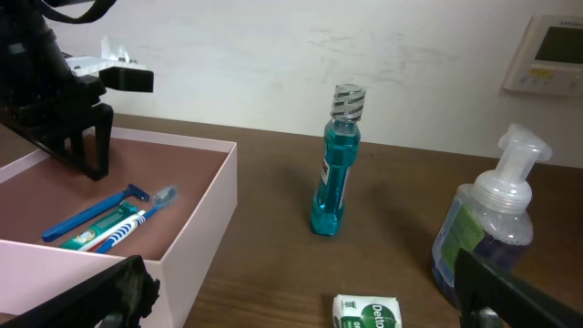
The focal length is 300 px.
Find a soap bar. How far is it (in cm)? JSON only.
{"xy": [359, 311], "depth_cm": 24.1}
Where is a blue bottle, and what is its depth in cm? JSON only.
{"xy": [341, 131], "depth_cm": 30.0}
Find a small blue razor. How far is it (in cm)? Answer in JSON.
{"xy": [134, 191], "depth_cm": 38.8}
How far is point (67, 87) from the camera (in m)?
0.254
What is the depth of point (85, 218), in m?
0.340
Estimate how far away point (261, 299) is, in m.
0.277
